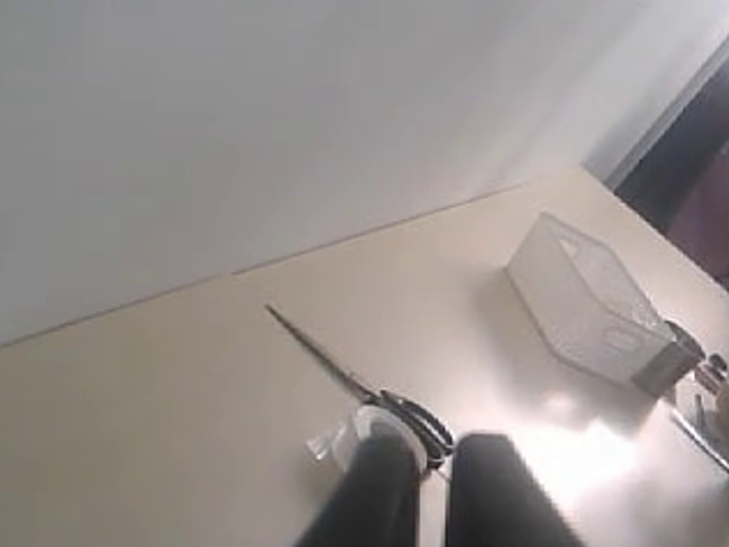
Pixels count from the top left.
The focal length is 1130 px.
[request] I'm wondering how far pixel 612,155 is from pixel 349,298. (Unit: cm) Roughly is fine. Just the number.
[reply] 140
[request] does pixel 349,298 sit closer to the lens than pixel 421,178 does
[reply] Yes.
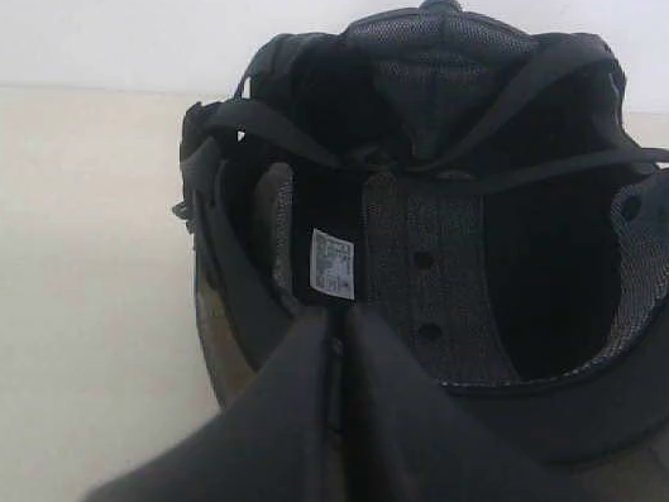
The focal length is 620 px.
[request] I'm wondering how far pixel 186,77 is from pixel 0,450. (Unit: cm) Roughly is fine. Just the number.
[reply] 44
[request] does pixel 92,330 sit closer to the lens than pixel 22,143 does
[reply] Yes.
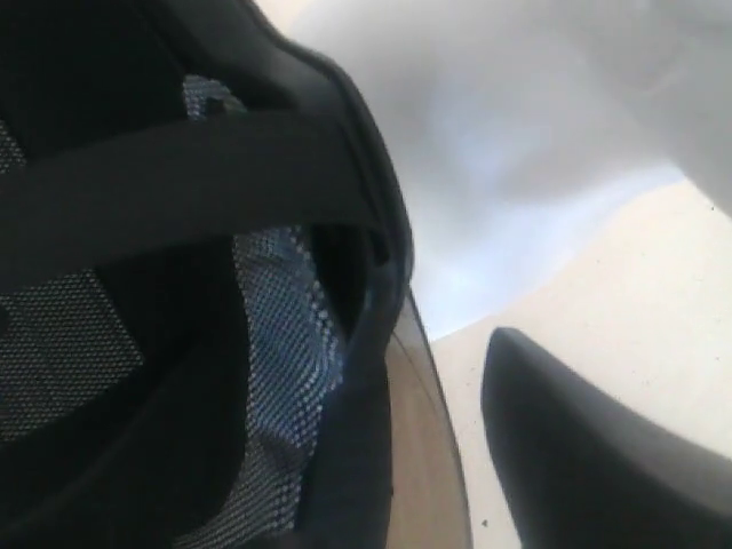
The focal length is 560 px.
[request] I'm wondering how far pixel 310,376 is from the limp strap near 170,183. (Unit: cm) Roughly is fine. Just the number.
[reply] 5
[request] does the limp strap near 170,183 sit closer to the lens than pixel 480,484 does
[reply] Yes.
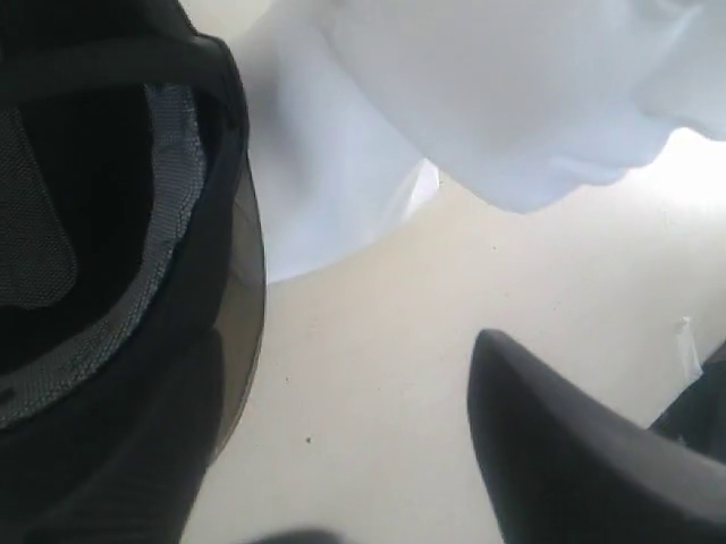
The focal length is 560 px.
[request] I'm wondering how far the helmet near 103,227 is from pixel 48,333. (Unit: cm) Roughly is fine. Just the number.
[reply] 6
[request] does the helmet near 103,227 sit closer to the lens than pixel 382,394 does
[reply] Yes.
